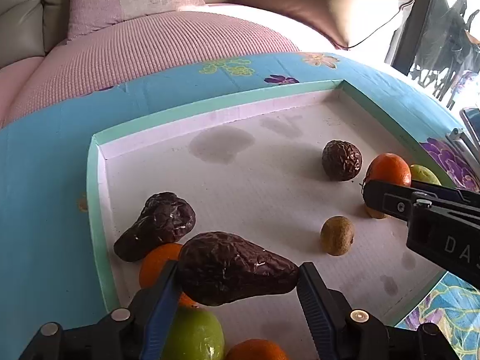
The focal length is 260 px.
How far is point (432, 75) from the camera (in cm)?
98.2
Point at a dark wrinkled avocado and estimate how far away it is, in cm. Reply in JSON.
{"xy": [233, 268], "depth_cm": 10.3}
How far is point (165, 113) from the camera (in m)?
0.218
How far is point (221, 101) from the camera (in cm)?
23.5
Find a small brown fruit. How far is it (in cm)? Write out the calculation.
Location: (337, 235)
Edge pixels: (337, 215), (337, 256)
Span in pixels = 256 − 215 = 41 px
Physical span ≈ 2.7 cm
Distance from the camera = focal length × physical span / span in pixels = 260 × 2.7 / 41 = 17.1 cm
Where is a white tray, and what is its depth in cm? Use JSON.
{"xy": [274, 114], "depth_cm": 26.6}
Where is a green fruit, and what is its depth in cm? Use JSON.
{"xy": [189, 355], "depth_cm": 10.0}
